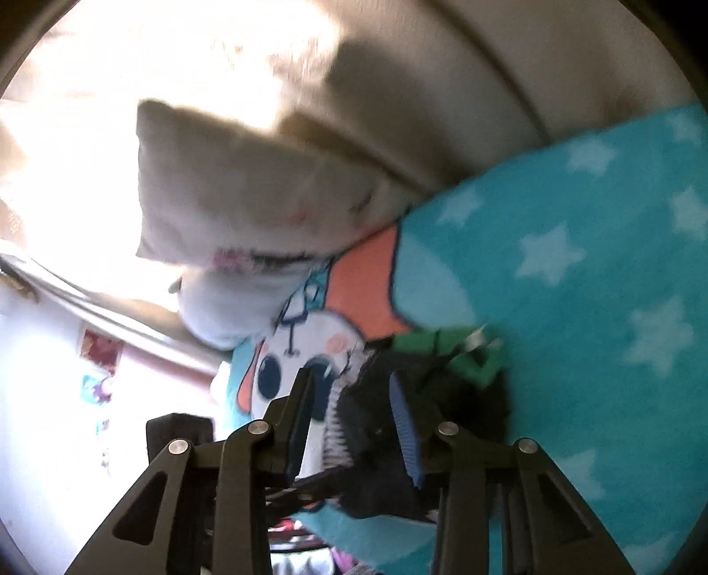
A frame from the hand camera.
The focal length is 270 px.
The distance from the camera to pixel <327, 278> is 41.1 cm.
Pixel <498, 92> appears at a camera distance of 16.0 cm.
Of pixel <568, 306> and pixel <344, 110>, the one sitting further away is pixel <344, 110>.
